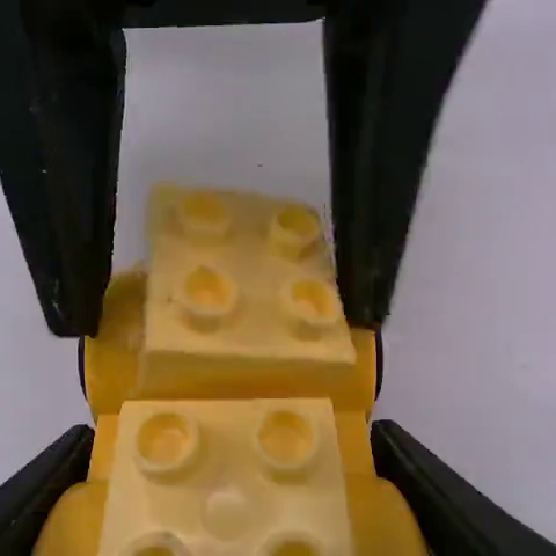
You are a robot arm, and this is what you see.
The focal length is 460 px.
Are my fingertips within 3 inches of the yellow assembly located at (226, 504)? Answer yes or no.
yes
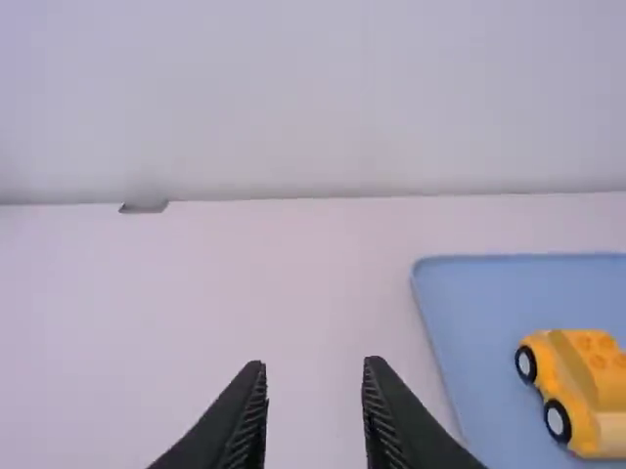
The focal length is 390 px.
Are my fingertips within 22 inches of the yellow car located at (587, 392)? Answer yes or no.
yes
